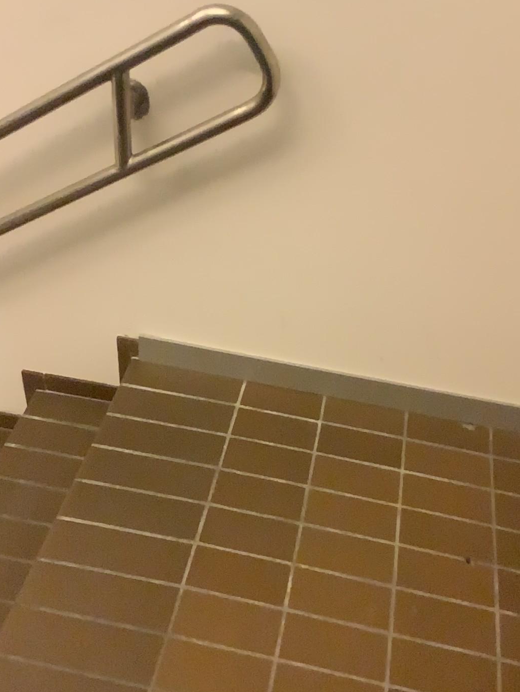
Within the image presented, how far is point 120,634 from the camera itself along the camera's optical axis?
4.81 ft

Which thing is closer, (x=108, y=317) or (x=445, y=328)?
(x=445, y=328)

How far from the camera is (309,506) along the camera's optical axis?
1739 mm

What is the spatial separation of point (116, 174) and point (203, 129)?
0.25 m

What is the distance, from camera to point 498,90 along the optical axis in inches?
57.3

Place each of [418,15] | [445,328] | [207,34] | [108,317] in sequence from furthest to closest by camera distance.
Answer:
1. [108,317]
2. [445,328]
3. [207,34]
4. [418,15]

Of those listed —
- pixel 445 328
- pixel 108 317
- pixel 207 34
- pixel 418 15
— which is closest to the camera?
pixel 418 15

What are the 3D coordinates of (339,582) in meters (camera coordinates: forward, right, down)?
(1.59, 0.16, 0.48)

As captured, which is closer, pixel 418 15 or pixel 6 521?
pixel 418 15

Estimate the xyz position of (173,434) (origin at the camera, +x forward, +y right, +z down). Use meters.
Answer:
(1.88, -0.20, 0.21)

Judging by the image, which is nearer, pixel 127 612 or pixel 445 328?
pixel 127 612

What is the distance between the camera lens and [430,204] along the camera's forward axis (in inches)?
64.3

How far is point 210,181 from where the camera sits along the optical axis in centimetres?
170

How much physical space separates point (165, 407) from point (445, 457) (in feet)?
2.24

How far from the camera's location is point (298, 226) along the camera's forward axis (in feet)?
5.68

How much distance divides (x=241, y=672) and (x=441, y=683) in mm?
368

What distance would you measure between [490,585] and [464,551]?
0.30ft

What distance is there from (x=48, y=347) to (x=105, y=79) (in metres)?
0.78

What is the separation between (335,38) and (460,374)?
0.84 metres

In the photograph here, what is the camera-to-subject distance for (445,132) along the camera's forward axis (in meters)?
1.53

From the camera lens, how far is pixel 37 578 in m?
1.56

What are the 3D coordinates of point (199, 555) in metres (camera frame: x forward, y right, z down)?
(1.62, -0.12, 0.43)

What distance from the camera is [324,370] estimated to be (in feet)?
6.45
